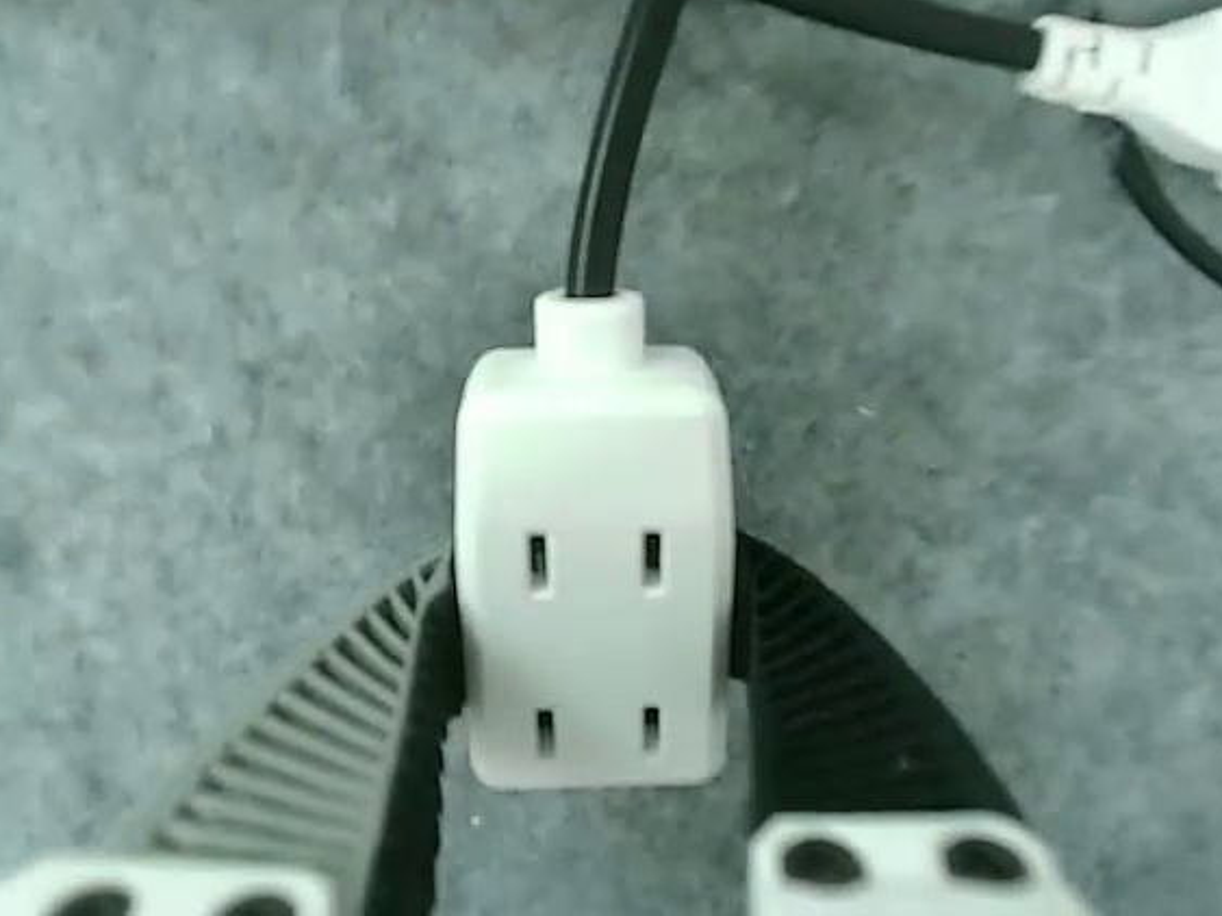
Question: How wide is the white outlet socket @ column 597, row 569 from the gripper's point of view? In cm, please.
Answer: The real width of the white outlet socket @ column 597, row 569 is roughly 3.1 centimetres.

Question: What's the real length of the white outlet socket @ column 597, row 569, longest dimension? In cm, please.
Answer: The real-world length of the white outlet socket @ column 597, row 569 comes to approximately 5.6 centimetres.

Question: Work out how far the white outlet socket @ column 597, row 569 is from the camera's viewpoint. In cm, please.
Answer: The depth of the white outlet socket @ column 597, row 569 is 10.6 centimetres.

